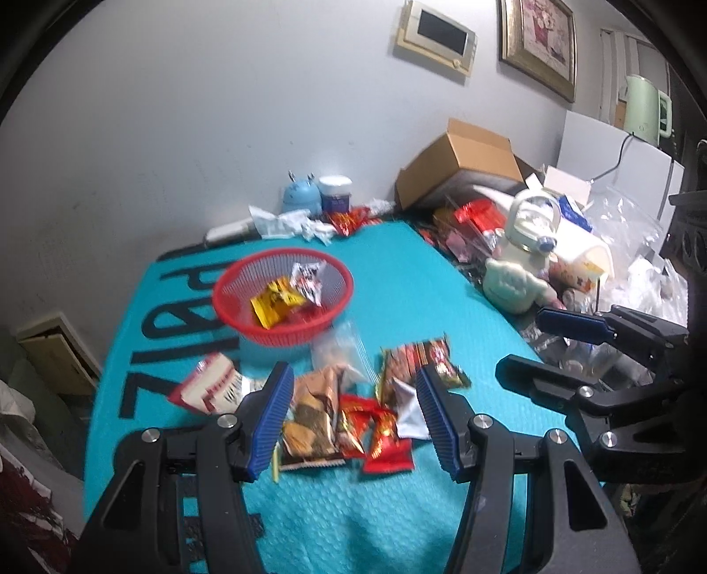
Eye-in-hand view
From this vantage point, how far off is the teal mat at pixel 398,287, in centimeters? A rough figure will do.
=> 42 cm
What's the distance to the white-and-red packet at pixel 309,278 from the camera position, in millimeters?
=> 376 mm
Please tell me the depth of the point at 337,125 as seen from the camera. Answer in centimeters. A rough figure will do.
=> 52 cm
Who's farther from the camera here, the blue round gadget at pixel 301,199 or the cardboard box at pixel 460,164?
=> the blue round gadget
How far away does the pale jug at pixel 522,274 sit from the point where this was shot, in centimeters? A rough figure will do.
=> 33 cm
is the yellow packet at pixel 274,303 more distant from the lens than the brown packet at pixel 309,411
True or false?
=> true
